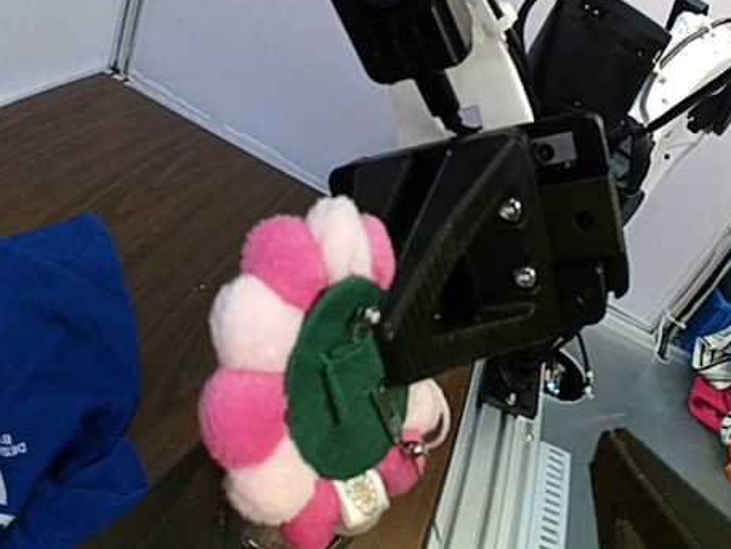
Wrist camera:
The brooch near (x=313, y=379), left or right of the fingertips, and how much in cm? Reply in plain English.
=> The left/right displacement of the brooch near (x=313, y=379) relative to the tool tip is 1.9 cm to the left.
Along the line the hand is pointing, how far ahead of the fingertips does the brooch near (x=313, y=379) lie in cm? Reply in plain English.
=> The axial distance from the jaws to the brooch near (x=313, y=379) is 0.5 cm.
How much up or down, in tool terms, separates the jaws' aim from the brooch near (x=313, y=379) in cm? Reply in plain English.
=> In the tool frame, the up-or-down offset from the tool line to the brooch near (x=313, y=379) is 2.0 cm up.
